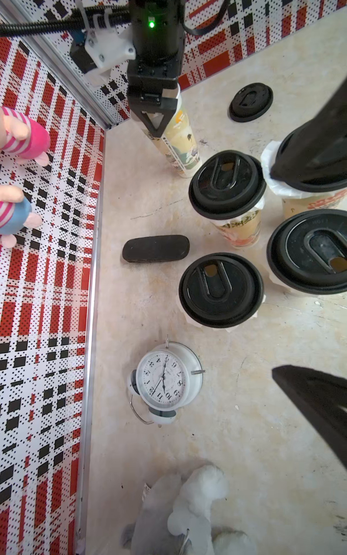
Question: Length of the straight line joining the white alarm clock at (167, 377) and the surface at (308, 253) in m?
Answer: 0.303 metres.

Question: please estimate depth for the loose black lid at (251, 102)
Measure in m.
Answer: 0.436 metres.

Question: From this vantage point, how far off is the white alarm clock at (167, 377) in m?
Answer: 0.361 metres.

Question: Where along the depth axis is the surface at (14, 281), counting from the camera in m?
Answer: 0.414 metres.

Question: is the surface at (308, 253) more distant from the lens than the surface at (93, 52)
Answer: No.

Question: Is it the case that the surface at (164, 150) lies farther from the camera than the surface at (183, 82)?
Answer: No.

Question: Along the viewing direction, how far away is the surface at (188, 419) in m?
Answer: 0.371 metres.

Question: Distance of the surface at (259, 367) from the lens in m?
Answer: 0.342 metres.

